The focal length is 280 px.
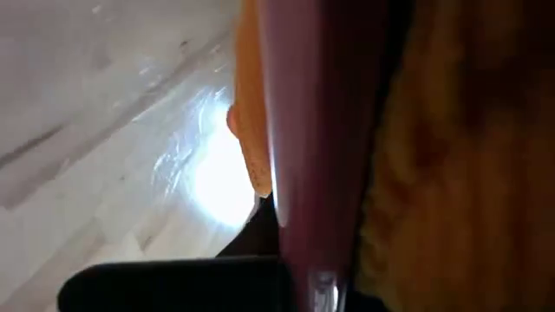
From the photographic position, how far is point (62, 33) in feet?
0.493

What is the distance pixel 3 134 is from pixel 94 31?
7.8 cm

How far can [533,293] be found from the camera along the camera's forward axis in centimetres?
3.7

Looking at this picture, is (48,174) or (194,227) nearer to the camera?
(48,174)

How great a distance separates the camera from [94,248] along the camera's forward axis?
206mm

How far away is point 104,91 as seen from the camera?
186 millimetres

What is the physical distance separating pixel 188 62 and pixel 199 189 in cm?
16.8

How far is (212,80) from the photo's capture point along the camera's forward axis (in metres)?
0.335

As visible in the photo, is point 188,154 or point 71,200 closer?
point 71,200

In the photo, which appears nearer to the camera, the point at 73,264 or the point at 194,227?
the point at 73,264

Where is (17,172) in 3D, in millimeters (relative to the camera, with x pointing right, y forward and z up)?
(-136, 144, -9)

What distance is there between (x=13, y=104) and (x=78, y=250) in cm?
10.7

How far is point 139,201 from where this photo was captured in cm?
25.1

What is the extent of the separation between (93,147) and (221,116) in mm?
207

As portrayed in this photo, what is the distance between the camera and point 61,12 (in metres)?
0.148

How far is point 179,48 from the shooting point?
0.257 m

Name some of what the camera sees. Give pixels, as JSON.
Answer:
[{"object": "phone", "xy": [323, 139]}]

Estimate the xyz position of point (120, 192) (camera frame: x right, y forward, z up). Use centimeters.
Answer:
(-12.7, 22.4, -2.9)
